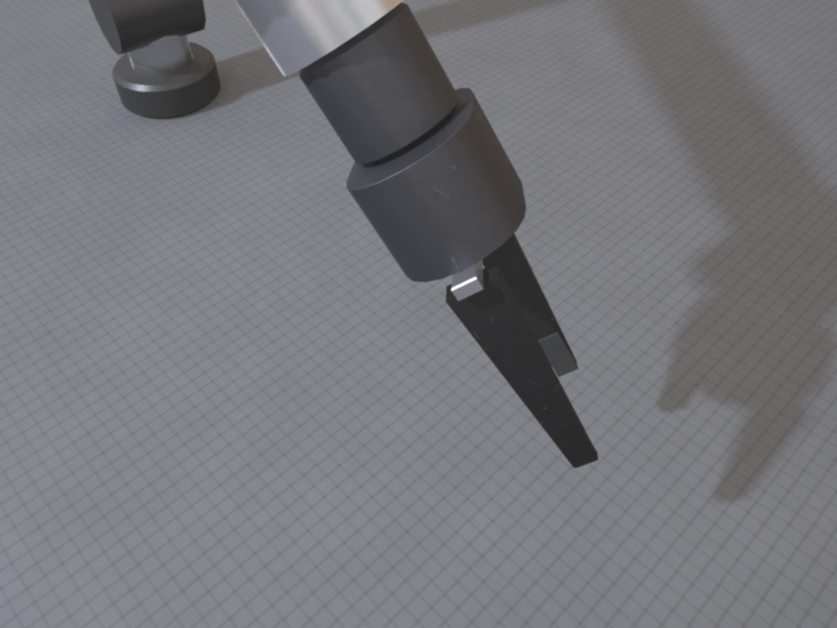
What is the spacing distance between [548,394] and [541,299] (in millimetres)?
74

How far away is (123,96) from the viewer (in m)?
0.668

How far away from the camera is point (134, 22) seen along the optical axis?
0.607 meters

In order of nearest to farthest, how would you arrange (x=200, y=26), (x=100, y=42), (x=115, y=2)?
(x=115, y=2) → (x=200, y=26) → (x=100, y=42)

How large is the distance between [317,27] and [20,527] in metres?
0.328

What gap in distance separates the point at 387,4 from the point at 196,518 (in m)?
0.294

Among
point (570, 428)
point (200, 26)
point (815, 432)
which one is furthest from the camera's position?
point (200, 26)

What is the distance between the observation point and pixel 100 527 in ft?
1.287

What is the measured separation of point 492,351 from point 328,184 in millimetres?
367

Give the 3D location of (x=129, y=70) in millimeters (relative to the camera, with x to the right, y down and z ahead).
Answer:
(-275, -232, 669)

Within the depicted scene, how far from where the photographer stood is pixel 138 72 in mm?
664

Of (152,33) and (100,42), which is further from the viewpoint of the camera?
(100,42)

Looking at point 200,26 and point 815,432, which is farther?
point 200,26

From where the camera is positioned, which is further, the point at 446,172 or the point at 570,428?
the point at 570,428

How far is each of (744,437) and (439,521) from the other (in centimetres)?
19.5

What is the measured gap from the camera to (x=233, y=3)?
0.848 meters

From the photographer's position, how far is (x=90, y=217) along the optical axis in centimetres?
57.6

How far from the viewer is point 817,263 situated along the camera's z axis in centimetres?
53.4

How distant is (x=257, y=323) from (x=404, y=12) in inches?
11.56

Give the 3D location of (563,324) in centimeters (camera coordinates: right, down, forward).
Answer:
(10.2, 0.7, 49.3)

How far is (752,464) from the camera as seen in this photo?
41.7 cm

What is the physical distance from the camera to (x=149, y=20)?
613 millimetres

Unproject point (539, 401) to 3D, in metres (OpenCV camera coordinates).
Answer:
(0.050, 0.036, 0.291)
